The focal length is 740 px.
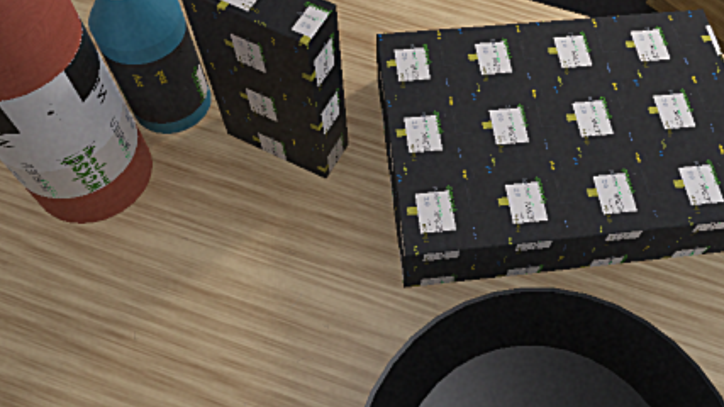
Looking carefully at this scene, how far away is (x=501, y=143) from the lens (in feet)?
1.725

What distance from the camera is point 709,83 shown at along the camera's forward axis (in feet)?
1.785

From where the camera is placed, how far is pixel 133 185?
1.862 ft

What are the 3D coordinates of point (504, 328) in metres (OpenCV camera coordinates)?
(0.098, 0.084, 0.504)

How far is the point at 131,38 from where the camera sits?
0.512 metres

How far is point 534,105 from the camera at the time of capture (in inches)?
21.25

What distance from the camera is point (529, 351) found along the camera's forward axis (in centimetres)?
51.1

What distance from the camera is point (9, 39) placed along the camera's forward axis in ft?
1.323

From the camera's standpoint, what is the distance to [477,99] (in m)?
0.544

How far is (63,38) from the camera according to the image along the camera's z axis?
435 mm
